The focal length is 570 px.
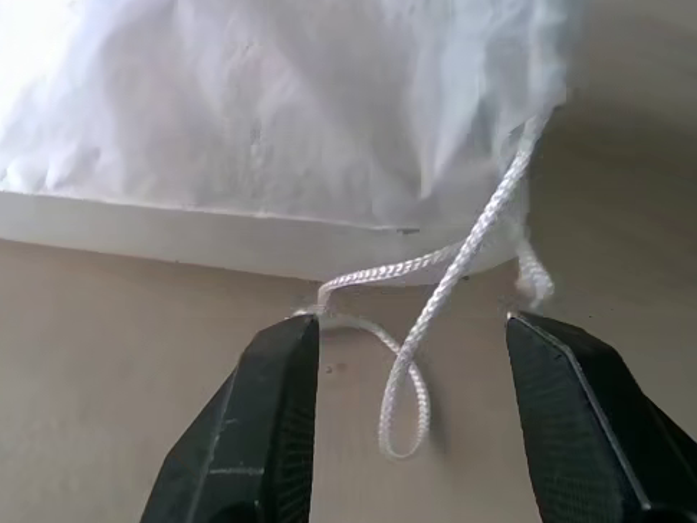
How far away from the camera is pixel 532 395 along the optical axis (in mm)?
87

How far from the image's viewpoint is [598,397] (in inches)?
2.64

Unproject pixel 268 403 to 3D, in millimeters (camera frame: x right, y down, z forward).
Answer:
(-10, 17, 69)

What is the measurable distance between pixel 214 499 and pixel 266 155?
0.322 ft

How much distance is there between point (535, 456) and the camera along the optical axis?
0.278 feet

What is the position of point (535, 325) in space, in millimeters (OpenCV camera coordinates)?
(30, 10, 88)

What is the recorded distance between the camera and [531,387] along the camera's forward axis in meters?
0.088

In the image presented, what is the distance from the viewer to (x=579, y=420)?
0.069m

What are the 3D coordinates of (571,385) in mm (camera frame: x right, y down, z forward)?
(29, 16, 72)

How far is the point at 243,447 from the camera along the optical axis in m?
0.063

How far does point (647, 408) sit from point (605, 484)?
0.012 meters

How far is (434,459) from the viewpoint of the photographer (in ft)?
0.435

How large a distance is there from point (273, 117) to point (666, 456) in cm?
11.2

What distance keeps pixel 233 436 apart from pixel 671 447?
50mm

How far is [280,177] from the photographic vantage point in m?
0.142

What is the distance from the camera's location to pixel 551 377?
0.079 metres

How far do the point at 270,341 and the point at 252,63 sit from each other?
8.3 centimetres
